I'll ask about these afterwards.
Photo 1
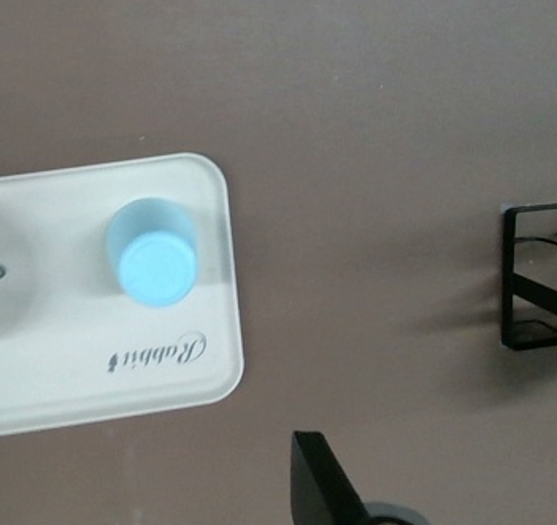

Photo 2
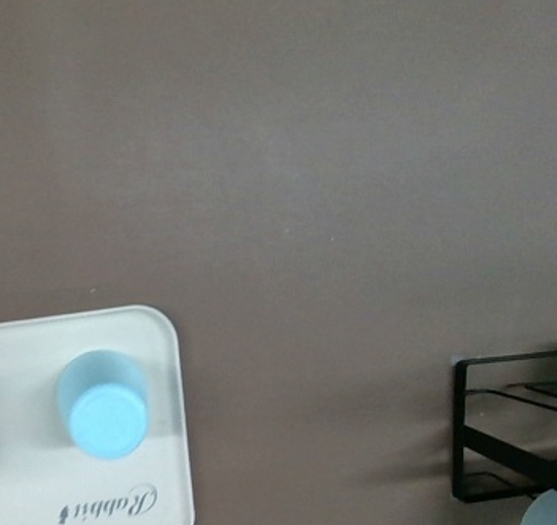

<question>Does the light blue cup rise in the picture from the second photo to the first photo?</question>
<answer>yes</answer>
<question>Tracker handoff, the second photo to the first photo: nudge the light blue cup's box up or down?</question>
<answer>up</answer>
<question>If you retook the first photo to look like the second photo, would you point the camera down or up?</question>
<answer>up</answer>
